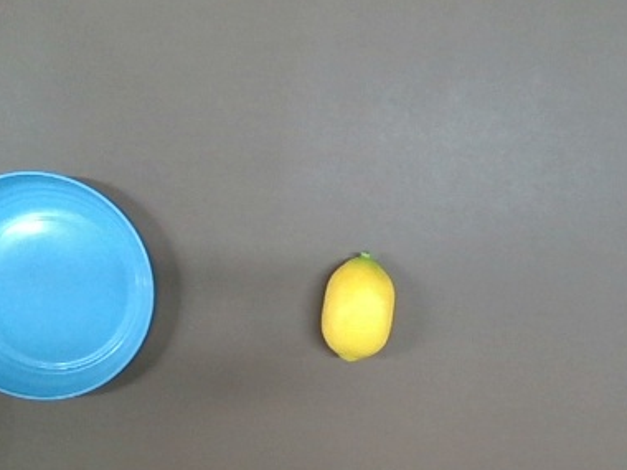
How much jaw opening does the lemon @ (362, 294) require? 57mm.
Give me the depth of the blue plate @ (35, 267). 561mm.
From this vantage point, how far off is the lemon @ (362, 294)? 516mm.
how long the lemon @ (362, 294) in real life 87mm.
